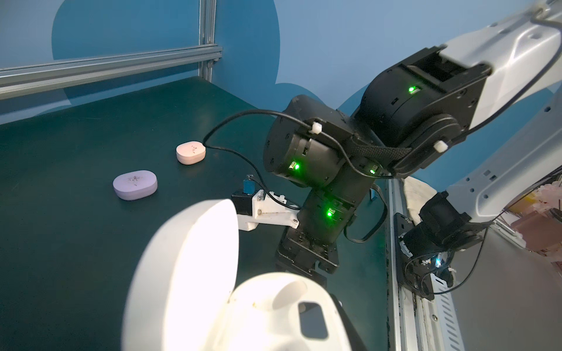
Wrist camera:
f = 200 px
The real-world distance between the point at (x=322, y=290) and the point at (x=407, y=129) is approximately 15.9 cm.
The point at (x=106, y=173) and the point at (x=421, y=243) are 59.5 cm apart.
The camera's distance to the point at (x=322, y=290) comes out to 7.9 cm.
